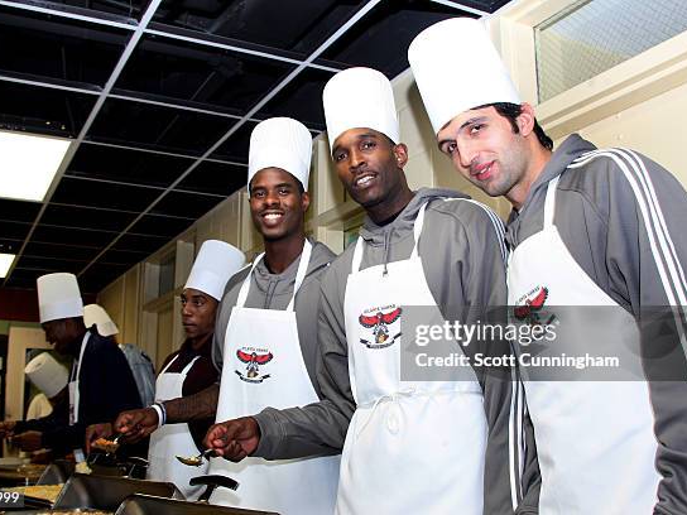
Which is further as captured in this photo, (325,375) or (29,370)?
(29,370)

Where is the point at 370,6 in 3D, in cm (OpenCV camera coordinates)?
(9, -87, 259)

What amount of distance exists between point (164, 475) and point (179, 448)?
130 millimetres

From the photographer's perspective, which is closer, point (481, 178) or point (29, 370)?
point (481, 178)

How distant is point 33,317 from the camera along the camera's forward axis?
8.00 meters

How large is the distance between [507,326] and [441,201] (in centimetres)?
37

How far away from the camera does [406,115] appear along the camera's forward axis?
3.06m

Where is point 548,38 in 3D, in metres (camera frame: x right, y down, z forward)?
(0.68, -0.73, 2.47)

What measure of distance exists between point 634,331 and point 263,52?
2.14m

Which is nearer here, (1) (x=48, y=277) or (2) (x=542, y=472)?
(2) (x=542, y=472)

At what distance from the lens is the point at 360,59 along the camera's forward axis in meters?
2.96

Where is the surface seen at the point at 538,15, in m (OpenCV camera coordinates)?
(0.65, -0.80, 2.47)

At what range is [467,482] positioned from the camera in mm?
1390

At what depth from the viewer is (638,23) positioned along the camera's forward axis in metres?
2.07

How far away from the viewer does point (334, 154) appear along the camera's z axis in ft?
6.11

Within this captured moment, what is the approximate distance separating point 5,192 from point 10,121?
1.18m

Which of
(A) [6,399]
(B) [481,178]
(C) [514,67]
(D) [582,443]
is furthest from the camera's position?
(A) [6,399]

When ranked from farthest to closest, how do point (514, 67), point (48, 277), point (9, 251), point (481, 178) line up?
1. point (9, 251)
2. point (48, 277)
3. point (514, 67)
4. point (481, 178)

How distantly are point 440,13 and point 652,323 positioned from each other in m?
1.88

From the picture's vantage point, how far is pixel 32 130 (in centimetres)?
371

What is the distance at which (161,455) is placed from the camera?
8.95 ft

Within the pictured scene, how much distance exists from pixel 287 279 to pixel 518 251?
913mm

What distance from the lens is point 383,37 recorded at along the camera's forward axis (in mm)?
2796
